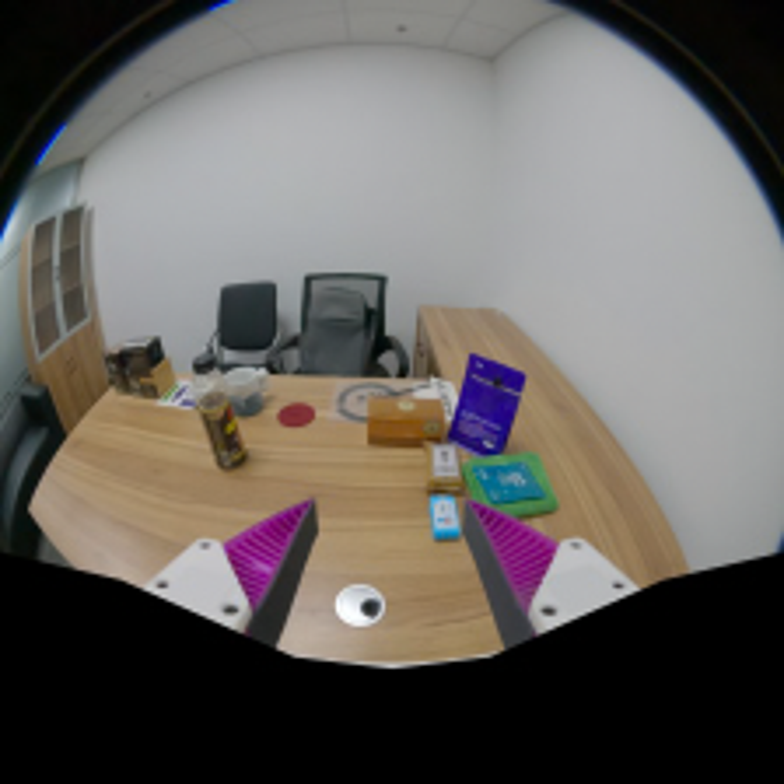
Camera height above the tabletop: 17 inches
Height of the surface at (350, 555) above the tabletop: 0 inches
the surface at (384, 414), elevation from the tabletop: 3 inches
